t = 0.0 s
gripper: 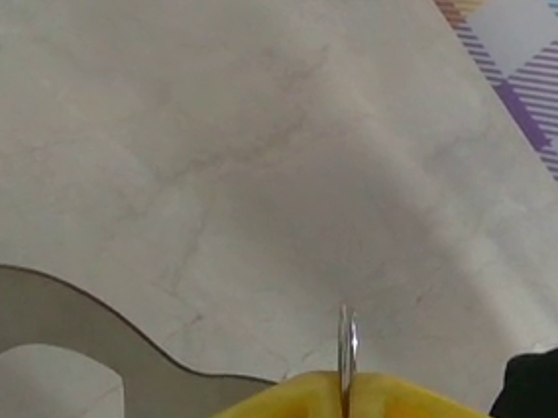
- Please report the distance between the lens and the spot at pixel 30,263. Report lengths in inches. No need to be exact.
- About 14 in from the camera.
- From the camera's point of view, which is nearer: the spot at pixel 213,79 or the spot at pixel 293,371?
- The spot at pixel 293,371 is closer to the camera.
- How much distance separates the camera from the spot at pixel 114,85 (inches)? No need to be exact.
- 17 in from the camera.
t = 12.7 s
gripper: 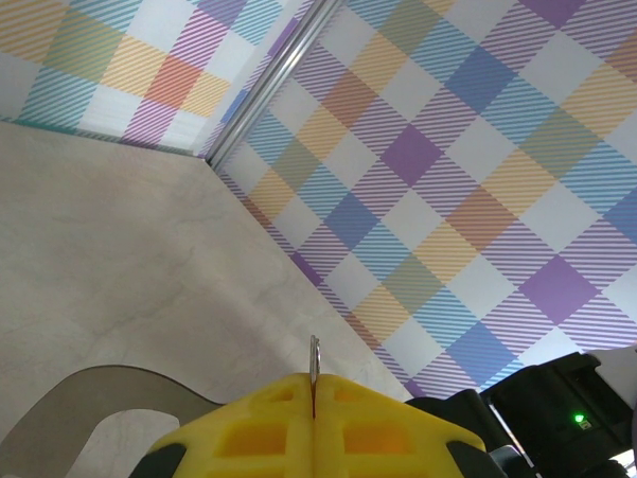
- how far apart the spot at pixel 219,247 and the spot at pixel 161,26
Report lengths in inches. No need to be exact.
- Somewhere around 14 in.
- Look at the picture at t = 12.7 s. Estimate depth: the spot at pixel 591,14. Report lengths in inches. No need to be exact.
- About 27 in from the camera.
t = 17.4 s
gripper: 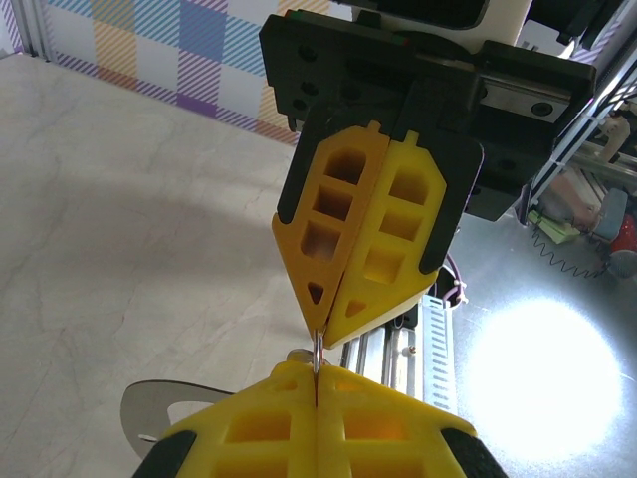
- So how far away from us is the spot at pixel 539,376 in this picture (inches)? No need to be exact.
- Roughly 20 in from the viewpoint.
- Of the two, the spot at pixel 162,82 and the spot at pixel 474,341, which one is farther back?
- The spot at pixel 162,82, it's more distant.
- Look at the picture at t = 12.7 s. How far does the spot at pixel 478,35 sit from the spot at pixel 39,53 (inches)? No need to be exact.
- Roughly 27 in.
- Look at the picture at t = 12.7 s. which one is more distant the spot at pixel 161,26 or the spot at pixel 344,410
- The spot at pixel 161,26 sits farther back.
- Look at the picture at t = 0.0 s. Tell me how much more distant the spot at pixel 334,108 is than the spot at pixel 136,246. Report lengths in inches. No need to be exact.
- My estimate is 7 in.
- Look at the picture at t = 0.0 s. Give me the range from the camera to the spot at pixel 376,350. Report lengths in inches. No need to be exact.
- 18 in.
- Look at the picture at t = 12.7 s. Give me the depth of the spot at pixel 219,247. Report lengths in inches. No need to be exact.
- Looks like 26 in.
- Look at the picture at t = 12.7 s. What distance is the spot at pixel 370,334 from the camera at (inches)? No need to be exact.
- Roughly 34 in.
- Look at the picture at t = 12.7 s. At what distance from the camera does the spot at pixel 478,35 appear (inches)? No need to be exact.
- Approximately 29 in.
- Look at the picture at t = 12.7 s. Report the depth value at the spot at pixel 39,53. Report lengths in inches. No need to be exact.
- Somewhere near 21 in.
